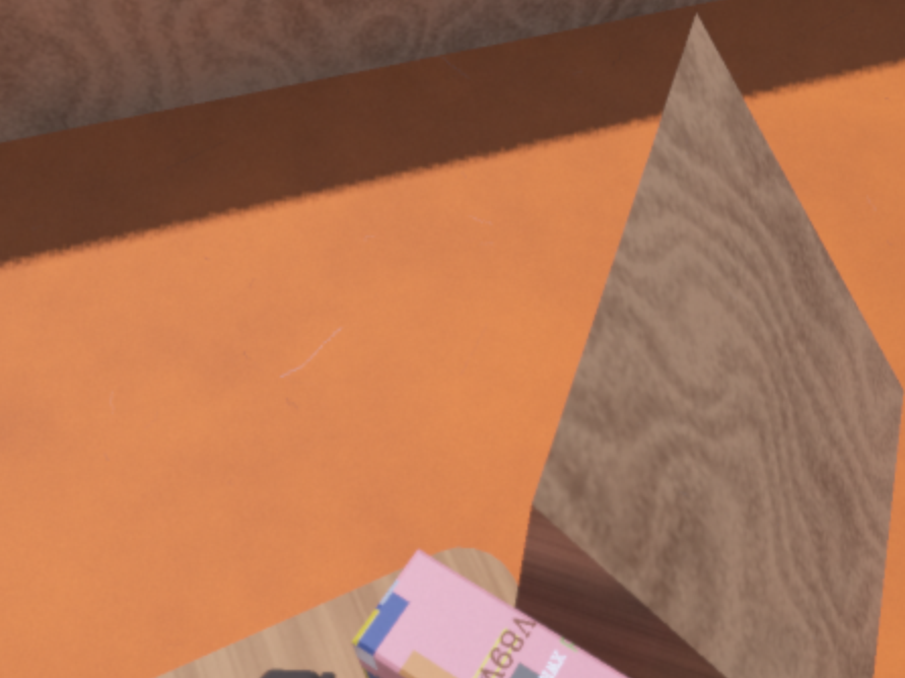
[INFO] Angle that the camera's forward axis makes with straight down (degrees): 35
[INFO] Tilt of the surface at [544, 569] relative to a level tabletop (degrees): 90
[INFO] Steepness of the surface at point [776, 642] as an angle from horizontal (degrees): 49
